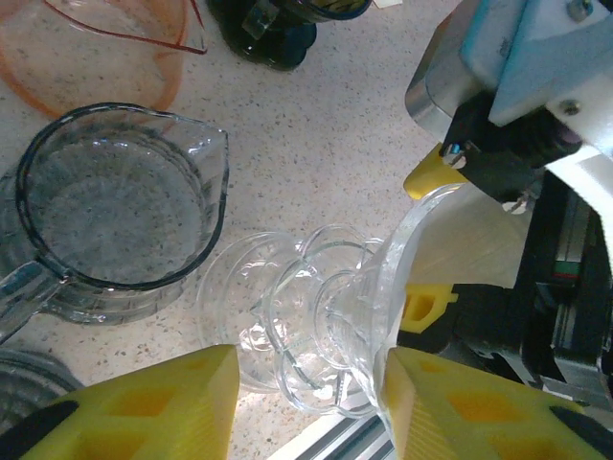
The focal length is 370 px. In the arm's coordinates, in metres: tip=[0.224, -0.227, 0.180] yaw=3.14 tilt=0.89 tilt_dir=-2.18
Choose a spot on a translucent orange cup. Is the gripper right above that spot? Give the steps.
Translucent orange cup: pixel (87, 57)
Where the gripper would land: (156, 332)
Offset right in the picture ≈ -0.057 m
Offset up in the picture ≈ 0.169 m
Picture right, in the arm's axes = (cos(yaw), sin(yaw)) = (cos(3.14), sin(3.14)) = (-1.000, 0.002)
Picture up, in the arm's axes = (-sin(yaw), cos(yaw)) = (-0.002, -1.000)
Move = offset right * picture right + offset up * picture up = -0.057 * (-1.000, 0.002) + 0.169 * (-0.002, -1.000) = (0.057, -0.169) m
Target = tip + move = (0.224, -0.227) + (0.057, -0.169) = (0.281, -0.396) m
Length of the move = sqrt(0.057^2 + (-0.169)^2) = 0.178 m
Lined up (within 0.02 m)? 0.178 >= 0.02, so no
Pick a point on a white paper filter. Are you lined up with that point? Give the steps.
White paper filter: pixel (470, 248)
Where the gripper would land: (156, 332)
Offset right in the picture ≈ 0.071 m
Offset up in the picture ≈ 0.036 m
Picture right, in the arm's axes = (cos(yaw), sin(yaw)) = (cos(3.14), sin(3.14)) = (-1.000, 0.002)
Picture up, in the arm's axes = (-sin(yaw), cos(yaw)) = (-0.002, -1.000)
Move = offset right * picture right + offset up * picture up = 0.071 * (-1.000, 0.002) + 0.036 * (-0.002, -1.000) = (-0.071, -0.036) m
Target = tip + move = (0.224, -0.227) + (-0.071, -0.036) = (0.153, -0.263) m
Length of the move = sqrt((-0.071)^2 + (-0.036)^2) = 0.080 m
Lined up (within 0.02 m)? 0.080 >= 0.02, so no
